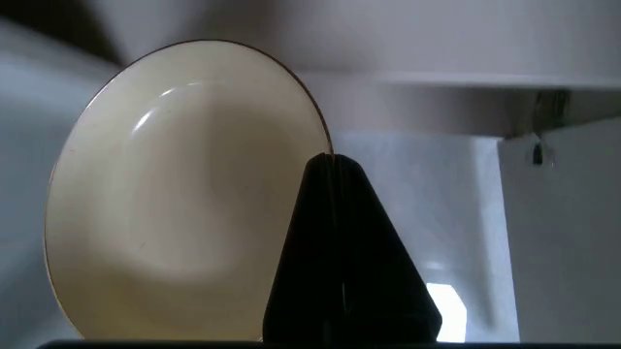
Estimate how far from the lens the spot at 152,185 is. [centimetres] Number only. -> 17.3
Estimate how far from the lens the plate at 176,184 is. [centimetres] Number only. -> 17.4
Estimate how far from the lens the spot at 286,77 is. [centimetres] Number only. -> 14.8
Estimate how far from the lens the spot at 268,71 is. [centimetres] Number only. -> 15.2
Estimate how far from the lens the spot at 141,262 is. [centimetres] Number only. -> 16.8
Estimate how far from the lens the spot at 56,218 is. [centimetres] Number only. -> 15.5
